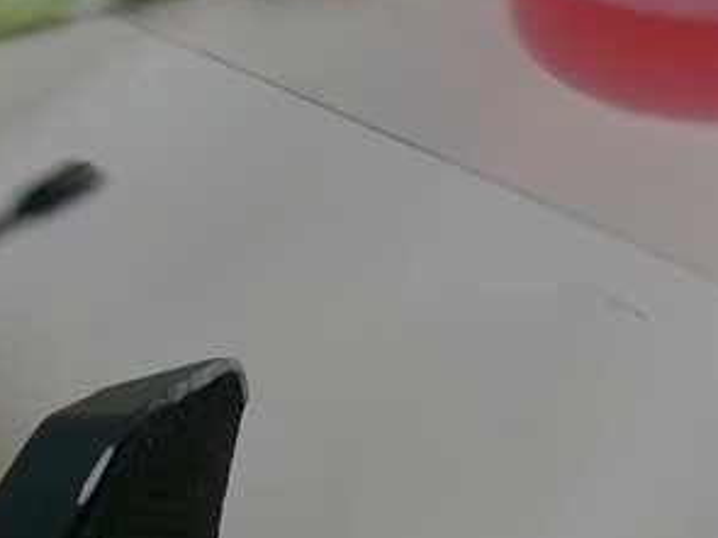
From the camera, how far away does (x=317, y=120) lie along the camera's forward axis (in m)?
0.35

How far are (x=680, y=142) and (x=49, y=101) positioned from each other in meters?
0.24

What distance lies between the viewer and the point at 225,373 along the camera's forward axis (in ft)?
0.32

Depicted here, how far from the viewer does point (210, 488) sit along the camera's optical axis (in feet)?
0.30

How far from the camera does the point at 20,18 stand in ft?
1.39

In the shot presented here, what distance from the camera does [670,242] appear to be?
27.9 cm

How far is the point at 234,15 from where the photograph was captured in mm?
418

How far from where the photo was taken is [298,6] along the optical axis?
16.30 inches

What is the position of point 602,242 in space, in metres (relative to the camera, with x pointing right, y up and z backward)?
(0.074, 0.008, -0.285)

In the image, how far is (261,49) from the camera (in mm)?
395

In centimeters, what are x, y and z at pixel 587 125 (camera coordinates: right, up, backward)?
(7.9, 4.9, -32.5)

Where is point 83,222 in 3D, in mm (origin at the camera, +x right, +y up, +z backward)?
(-92, 15, -338)

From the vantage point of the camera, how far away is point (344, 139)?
0.34 m
